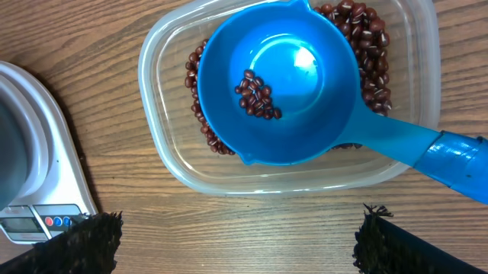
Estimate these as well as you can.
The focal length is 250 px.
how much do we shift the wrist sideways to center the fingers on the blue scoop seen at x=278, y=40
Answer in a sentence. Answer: To be in line with the blue scoop seen at x=278, y=40, the fingertips should slide 2.3 cm to the right.
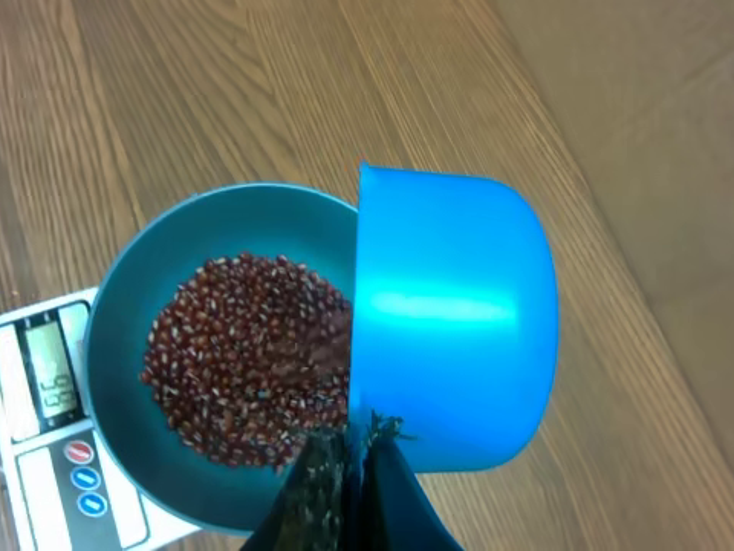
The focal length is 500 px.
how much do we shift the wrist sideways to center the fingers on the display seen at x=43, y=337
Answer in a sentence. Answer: To be in line with the display seen at x=43, y=337, the fingertips should slide 18.7 cm to the left.
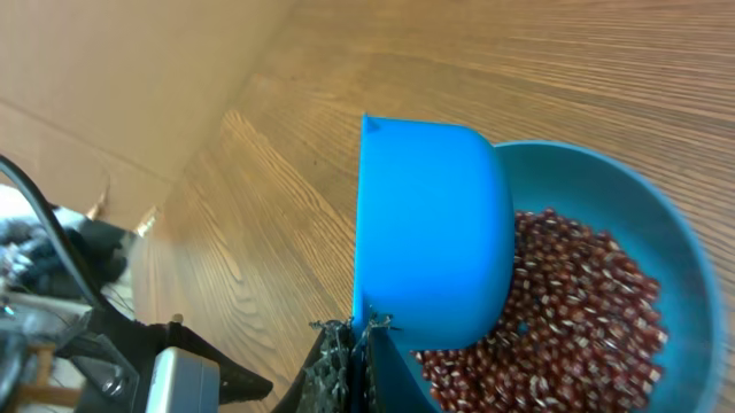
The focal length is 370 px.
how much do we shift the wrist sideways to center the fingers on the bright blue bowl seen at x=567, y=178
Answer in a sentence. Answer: To be in line with the bright blue bowl seen at x=567, y=178, the fingertips should slide 10.7 cm to the right.
